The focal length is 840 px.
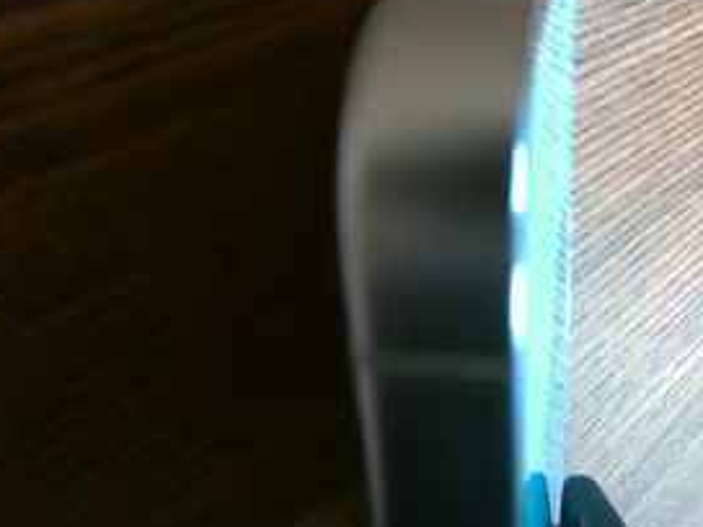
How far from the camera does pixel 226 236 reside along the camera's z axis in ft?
0.26

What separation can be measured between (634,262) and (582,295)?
16 mm

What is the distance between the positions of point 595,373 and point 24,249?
0.10 metres

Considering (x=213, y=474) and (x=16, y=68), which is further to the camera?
(x=213, y=474)

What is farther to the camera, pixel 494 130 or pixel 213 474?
pixel 213 474

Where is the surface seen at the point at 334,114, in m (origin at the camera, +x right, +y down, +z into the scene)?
(-0.001, -0.014, 0.081)

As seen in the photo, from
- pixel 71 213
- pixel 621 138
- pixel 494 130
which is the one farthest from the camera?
pixel 621 138

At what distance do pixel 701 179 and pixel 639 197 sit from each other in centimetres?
2.2

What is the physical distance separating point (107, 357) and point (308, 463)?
3.0cm

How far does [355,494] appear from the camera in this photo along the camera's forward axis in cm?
10.3

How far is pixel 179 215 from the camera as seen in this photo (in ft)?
0.24

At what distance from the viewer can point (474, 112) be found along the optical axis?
0.153ft

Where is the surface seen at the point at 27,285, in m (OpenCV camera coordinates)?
(-0.024, 0.002, 0.068)

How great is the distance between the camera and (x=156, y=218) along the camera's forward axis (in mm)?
73

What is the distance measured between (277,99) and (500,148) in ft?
0.11

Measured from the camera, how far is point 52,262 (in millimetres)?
68

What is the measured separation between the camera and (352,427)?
0.10 m

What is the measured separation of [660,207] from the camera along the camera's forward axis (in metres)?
0.13

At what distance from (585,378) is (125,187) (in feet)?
0.29

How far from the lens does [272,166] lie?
0.08m

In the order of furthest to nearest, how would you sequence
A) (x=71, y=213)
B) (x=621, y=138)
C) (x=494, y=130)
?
1. (x=621, y=138)
2. (x=71, y=213)
3. (x=494, y=130)

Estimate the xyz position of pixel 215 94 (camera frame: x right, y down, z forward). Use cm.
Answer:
(-1.1, -1.4, 7.2)

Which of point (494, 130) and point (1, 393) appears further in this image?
point (1, 393)
